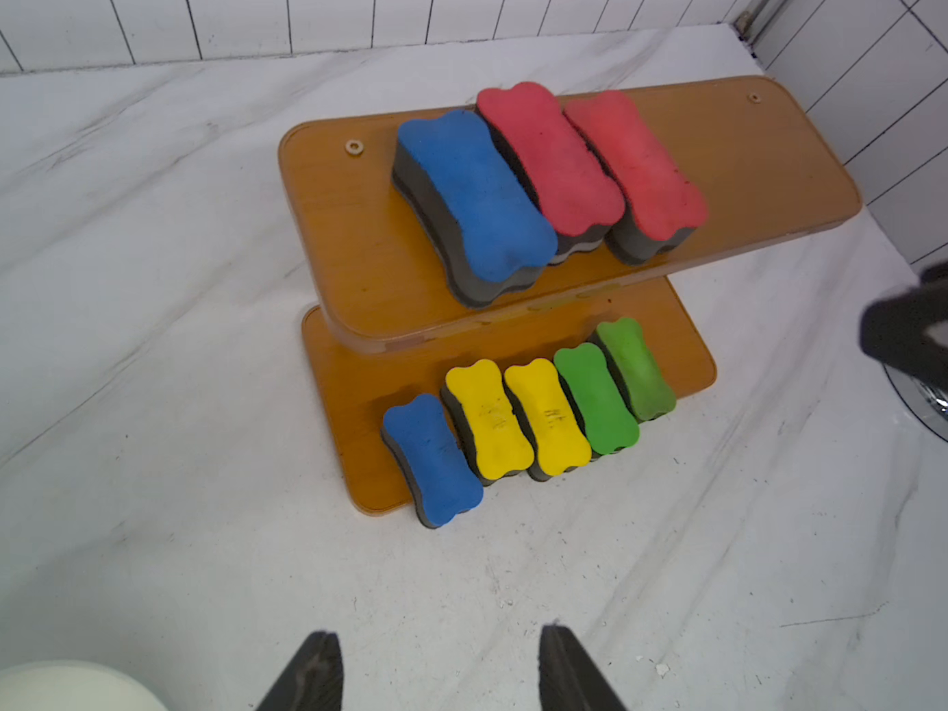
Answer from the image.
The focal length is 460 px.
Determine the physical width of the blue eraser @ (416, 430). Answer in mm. 35 mm
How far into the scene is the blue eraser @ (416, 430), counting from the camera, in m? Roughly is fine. 0.27 m
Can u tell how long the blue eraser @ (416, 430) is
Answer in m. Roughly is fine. 0.07 m
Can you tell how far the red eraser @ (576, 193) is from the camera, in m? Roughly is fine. 0.18 m
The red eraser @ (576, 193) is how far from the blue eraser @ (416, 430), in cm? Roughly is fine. 15 cm
